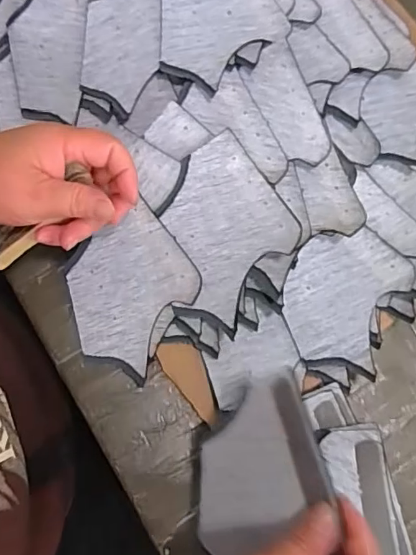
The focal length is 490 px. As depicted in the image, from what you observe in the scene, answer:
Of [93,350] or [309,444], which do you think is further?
[93,350]

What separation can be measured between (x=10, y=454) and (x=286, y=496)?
16.3 centimetres

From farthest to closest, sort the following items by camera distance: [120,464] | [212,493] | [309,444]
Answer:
[120,464] > [212,493] > [309,444]

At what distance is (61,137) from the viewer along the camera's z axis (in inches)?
12.10

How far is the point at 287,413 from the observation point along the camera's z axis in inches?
12.12

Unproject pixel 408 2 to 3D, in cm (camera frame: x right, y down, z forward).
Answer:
(19.1, -26.4, 47.9)

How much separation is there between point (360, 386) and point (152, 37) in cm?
32.7

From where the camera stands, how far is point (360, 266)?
1.274 feet

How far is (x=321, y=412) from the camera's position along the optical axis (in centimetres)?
36.1

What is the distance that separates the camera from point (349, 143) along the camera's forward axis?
0.40m

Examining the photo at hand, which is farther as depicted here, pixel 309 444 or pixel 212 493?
pixel 212 493

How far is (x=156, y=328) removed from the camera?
0.38 m

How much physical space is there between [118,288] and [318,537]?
0.709 ft

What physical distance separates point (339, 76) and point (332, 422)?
27.3cm

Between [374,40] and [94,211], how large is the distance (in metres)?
0.29

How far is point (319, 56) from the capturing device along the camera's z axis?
0.41 m

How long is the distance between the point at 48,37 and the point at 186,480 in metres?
0.37

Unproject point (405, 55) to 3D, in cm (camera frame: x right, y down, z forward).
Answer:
(16.5, -18.7, 41.9)

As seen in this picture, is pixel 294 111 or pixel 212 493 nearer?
pixel 212 493

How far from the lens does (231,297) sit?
1.192 feet

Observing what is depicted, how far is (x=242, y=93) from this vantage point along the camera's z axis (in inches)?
15.41

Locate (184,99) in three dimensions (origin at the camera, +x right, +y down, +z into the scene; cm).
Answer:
(-1.9, -14.1, 38.7)

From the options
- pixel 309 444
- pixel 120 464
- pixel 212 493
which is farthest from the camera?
pixel 120 464
